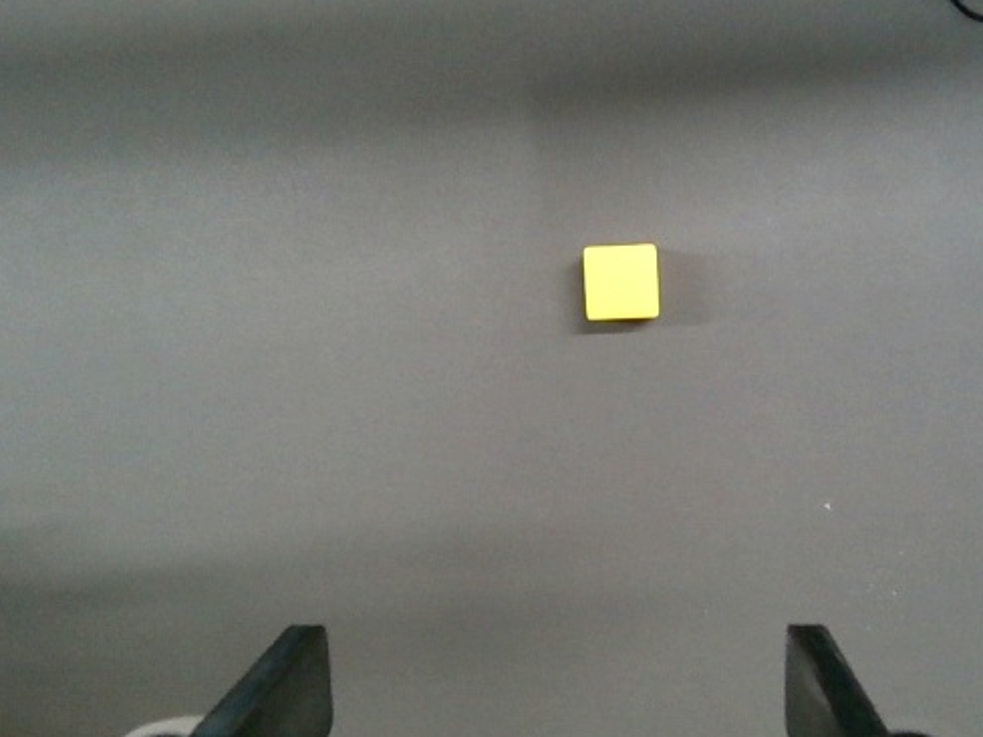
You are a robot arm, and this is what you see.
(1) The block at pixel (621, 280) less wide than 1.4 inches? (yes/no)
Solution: no
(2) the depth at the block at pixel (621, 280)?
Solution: 53.4 centimetres
